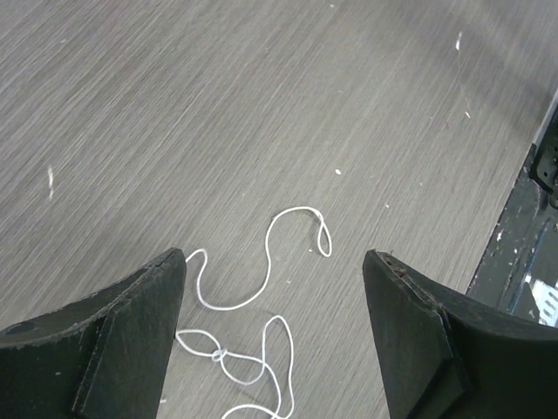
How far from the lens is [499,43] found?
45.8 cm

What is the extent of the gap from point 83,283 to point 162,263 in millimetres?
193

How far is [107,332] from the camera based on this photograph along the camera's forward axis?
0.081m

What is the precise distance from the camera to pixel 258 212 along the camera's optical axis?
0.332 metres

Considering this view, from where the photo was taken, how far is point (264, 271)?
32.7cm

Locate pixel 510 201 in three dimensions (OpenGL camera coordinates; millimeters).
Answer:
(269, 10, -430)

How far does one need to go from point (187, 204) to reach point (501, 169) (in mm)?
360

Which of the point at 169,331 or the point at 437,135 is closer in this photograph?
the point at 169,331

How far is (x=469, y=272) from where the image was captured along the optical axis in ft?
1.307

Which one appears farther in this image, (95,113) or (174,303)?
(95,113)

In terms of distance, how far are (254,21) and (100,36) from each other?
0.443 ft

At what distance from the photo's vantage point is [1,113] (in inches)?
10.95

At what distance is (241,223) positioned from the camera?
32.6cm

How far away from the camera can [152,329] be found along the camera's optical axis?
0.357 ft

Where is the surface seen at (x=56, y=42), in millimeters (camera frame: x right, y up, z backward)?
(-174, 131, -296)

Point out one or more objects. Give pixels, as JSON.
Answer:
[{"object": "white cables", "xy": [219, 357]}]

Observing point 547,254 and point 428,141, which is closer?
point 428,141

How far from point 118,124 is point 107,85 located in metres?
0.033
